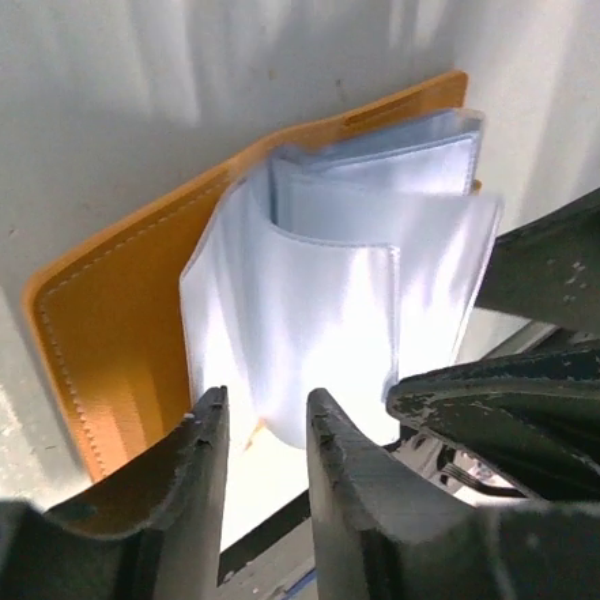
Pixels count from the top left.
Is the gripper currently to the right of the orange wallet located at column 114, row 313, so that it must move left?

Yes.

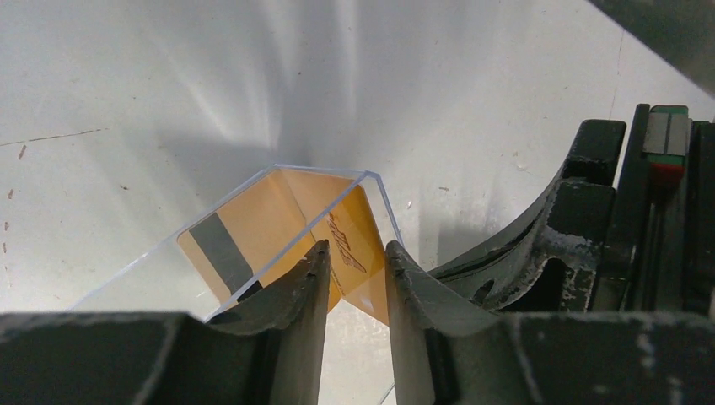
Is the gripper currently to the right of the credit cards located at column 244, row 228, so that it must move left?

Yes.

